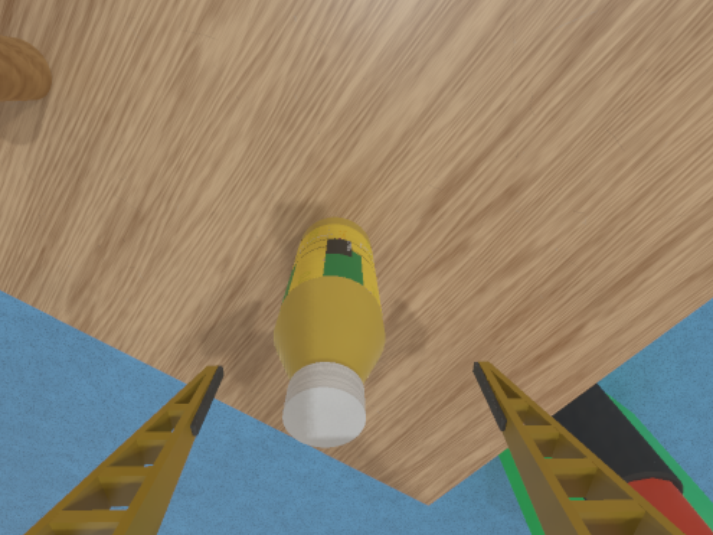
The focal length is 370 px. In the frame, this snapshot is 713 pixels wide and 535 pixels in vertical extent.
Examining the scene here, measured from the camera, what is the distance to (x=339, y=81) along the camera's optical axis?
0.726 feet

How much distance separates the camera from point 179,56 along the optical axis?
0.701ft

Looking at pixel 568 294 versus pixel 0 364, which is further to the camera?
pixel 0 364

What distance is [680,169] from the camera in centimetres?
25.0

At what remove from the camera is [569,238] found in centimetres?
27.0

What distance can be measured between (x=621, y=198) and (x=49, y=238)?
0.402 meters

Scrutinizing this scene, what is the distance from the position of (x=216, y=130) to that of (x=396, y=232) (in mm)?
136

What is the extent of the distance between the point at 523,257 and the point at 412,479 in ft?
0.853

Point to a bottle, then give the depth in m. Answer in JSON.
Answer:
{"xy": [329, 333], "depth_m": 0.149}

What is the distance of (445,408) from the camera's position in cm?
34.0

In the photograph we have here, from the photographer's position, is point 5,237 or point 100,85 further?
point 5,237

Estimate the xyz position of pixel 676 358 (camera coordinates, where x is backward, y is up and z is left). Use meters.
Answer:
(-1.308, -0.319, -1.125)

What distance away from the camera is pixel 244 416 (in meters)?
1.380

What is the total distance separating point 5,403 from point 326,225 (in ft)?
5.700

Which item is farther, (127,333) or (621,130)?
(127,333)

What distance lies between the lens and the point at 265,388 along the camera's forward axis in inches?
12.78

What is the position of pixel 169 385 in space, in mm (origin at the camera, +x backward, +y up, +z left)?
(-1308, -421, 668)

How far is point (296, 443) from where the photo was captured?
4.759 ft
